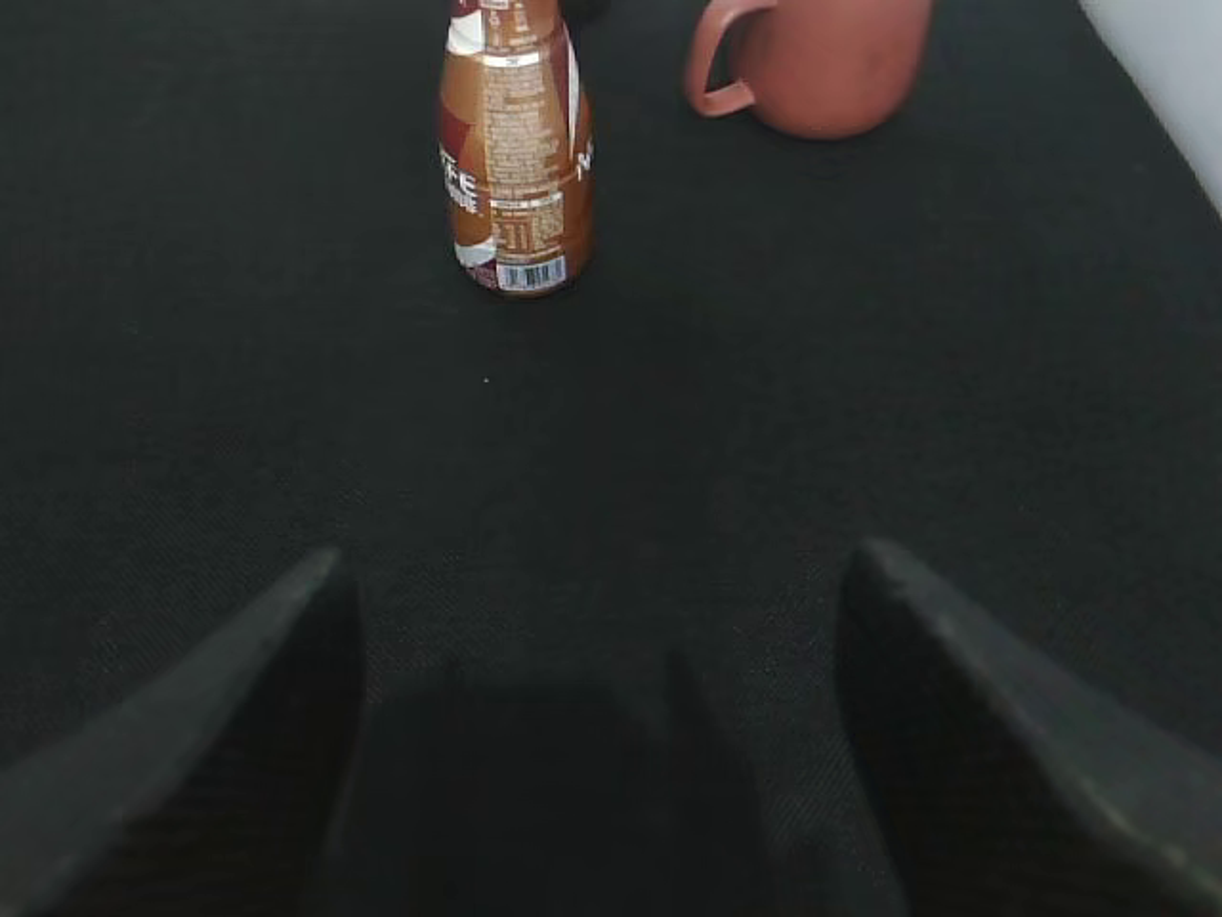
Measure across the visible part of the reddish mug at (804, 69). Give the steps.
True span ≈ 10.3 cm
Endpoints: (686, 69), (917, 69)
Span in the image = 917 - 686 = 231 px
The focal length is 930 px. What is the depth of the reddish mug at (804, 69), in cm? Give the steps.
Distance from the camera = focal length · true span / span in the image = 930 · 10.3 / 231 = 41.5 cm
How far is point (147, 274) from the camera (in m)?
0.373
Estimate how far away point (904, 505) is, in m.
0.314
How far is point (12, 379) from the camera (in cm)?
34.2
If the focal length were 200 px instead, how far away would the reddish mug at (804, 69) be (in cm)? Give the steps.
Distance from the camera = focal length · true span / span in the image = 200 · 10.3 / 231 = 8.9 cm
